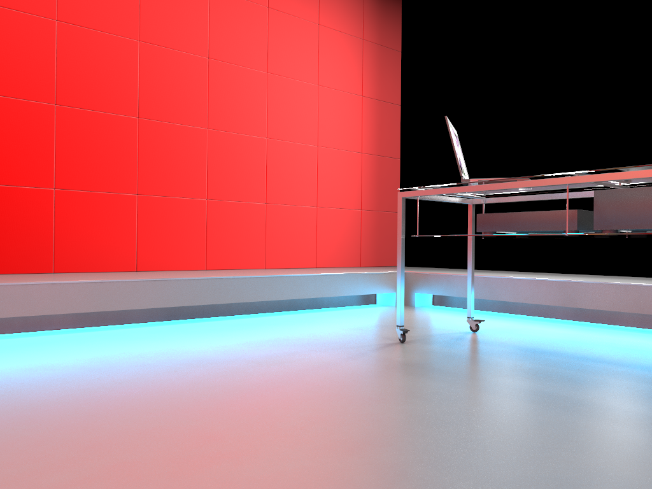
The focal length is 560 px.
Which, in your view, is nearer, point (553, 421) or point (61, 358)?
point (553, 421)

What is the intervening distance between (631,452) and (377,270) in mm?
3038

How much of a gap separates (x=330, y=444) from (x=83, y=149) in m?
2.87

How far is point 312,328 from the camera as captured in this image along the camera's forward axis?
2922 mm

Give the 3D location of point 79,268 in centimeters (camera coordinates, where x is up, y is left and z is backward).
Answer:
(-15, 150, -344)

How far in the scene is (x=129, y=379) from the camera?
1786 millimetres

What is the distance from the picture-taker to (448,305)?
13.4ft

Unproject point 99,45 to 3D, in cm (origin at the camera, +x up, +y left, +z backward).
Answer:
(124, 141, -351)

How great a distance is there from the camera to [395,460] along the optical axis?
44.5 inches

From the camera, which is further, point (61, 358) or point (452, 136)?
point (452, 136)

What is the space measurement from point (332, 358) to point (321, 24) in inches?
133

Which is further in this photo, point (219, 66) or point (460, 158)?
point (219, 66)

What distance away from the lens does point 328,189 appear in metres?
4.70

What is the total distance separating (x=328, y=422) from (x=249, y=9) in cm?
362

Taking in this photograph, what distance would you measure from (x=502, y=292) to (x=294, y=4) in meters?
2.76

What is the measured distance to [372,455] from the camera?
45.4 inches

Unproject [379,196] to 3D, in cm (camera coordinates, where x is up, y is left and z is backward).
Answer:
(43, -49, -510)

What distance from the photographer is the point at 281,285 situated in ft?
11.2

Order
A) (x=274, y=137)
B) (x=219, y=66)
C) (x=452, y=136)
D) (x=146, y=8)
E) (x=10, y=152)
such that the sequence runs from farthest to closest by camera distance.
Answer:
(x=274, y=137)
(x=219, y=66)
(x=146, y=8)
(x=10, y=152)
(x=452, y=136)

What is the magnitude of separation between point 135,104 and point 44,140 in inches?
24.4

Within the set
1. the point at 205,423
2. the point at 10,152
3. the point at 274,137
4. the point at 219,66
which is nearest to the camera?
the point at 205,423

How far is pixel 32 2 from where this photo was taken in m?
3.27

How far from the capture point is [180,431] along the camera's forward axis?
129 centimetres
